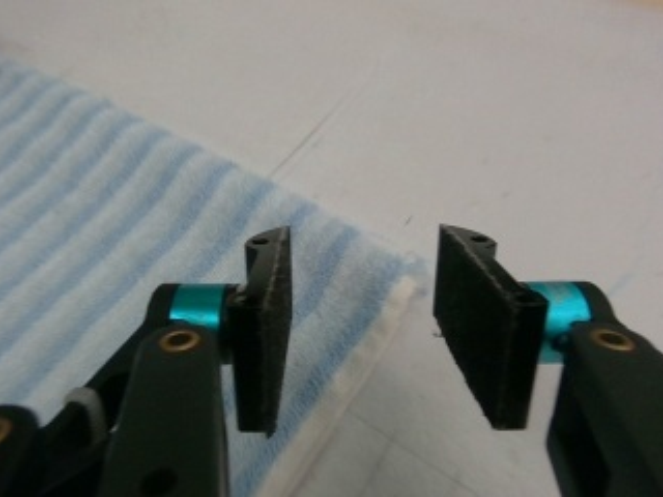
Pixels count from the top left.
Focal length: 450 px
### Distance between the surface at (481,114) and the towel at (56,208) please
187 millimetres

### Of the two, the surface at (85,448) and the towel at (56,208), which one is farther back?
the towel at (56,208)

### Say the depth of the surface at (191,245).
169 millimetres

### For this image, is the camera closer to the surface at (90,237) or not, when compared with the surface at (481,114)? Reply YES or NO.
YES

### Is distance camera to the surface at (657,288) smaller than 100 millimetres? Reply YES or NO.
NO

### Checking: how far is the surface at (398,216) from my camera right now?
173 millimetres

